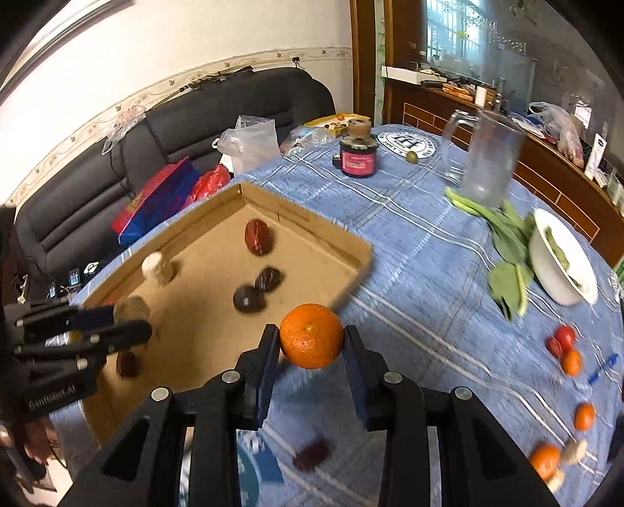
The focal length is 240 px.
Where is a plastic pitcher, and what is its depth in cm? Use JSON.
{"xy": [484, 176], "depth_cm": 25.1}
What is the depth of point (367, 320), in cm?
20.3
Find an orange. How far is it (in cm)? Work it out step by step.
Location: (311, 331)
Endpoints: (311, 303), (311, 368)
Size in pixels = 368 - 303 = 65 px
Real size: about 3.2 cm
Distance from the camera = focal length * real size / size in pixels = 240 * 3.2 / 65 = 11.8 cm
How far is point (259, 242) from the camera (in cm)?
24.1
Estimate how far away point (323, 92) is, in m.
1.01
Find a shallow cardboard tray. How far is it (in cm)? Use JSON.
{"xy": [200, 338], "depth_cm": 19.6}
